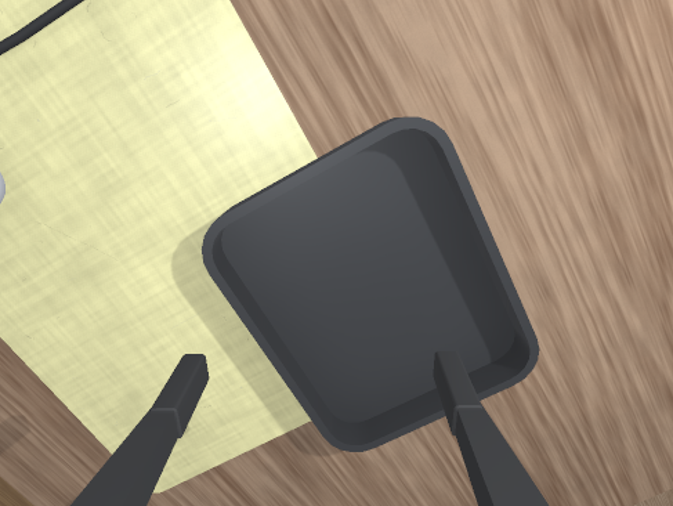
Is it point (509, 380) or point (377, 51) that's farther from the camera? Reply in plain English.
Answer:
My answer is point (509, 380).
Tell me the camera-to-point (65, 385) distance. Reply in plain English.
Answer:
Roughly 30.1 cm.
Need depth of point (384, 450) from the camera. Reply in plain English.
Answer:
33.2 cm.
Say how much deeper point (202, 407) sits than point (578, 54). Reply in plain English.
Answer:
Something like 7.2 cm.
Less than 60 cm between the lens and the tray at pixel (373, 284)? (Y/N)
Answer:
Y.
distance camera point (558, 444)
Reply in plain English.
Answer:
Depth: 33.6 cm.
